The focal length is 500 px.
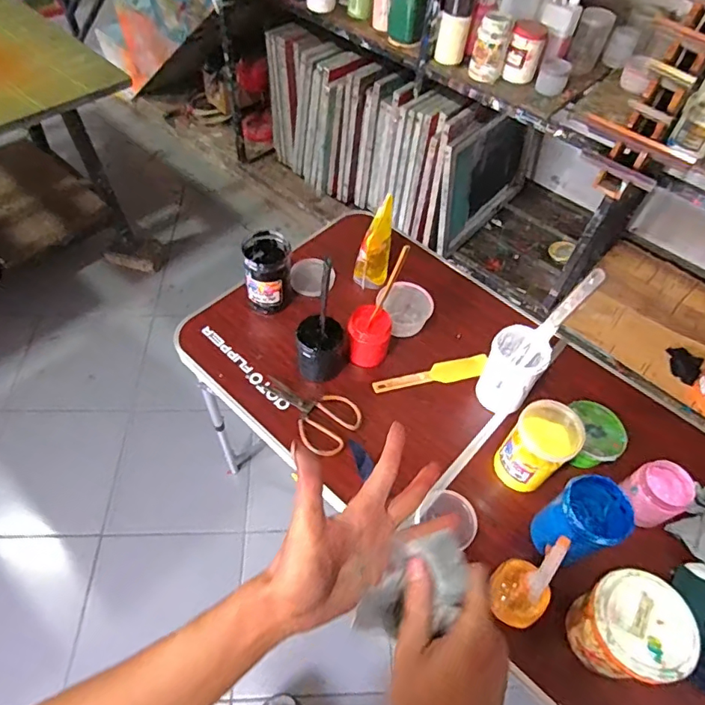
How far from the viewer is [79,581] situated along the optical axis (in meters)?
1.380

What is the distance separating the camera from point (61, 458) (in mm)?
1540

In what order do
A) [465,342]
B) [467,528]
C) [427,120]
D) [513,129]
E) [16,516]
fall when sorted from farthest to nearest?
[513,129] > [427,120] > [16,516] > [465,342] > [467,528]

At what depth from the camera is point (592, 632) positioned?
2.199ft

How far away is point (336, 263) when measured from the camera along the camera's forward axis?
1135mm

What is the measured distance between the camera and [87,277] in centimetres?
194.0

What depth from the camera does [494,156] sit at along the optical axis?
1957mm

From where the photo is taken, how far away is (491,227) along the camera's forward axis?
2137mm

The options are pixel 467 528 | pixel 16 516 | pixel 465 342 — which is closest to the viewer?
pixel 467 528

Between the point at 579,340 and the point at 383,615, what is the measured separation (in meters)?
1.653

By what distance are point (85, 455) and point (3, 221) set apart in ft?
2.739

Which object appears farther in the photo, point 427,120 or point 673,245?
point 673,245

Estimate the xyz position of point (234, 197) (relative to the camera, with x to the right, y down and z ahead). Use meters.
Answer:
(-0.559, -0.737, 2.395)

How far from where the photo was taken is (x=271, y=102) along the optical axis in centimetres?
214.0

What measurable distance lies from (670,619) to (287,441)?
61.6 centimetres

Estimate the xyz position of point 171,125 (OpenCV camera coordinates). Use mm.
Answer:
(-885, -1112, 2472)

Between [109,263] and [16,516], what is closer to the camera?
[16,516]

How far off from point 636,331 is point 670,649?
1445 mm

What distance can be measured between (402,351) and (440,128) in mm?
987

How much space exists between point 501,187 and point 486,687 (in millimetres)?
2141

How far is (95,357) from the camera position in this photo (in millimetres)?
1794

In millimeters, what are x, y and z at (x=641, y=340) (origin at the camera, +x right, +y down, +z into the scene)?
(1050, -42, 1832)

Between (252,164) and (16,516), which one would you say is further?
(252,164)
